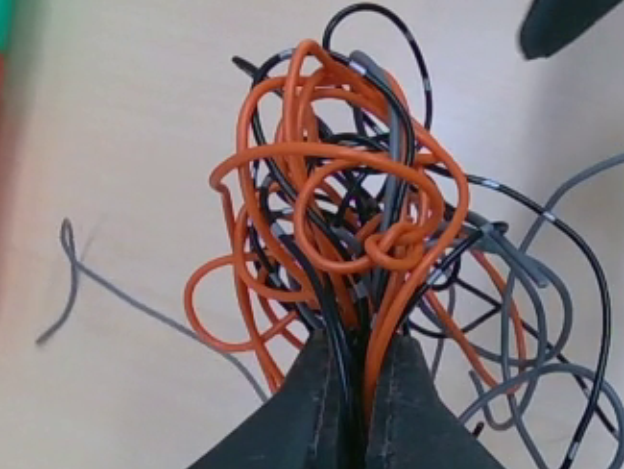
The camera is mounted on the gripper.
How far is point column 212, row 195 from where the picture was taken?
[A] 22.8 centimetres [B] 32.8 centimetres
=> [B]
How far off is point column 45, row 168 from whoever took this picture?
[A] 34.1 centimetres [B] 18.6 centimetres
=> [A]
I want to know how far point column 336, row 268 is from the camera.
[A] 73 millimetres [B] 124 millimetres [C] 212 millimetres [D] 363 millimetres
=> [B]
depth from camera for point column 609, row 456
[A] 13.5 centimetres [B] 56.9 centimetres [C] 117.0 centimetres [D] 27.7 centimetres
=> [D]
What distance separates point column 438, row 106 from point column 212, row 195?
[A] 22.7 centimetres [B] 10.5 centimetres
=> [B]
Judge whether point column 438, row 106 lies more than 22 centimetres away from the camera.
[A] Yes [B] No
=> [A]
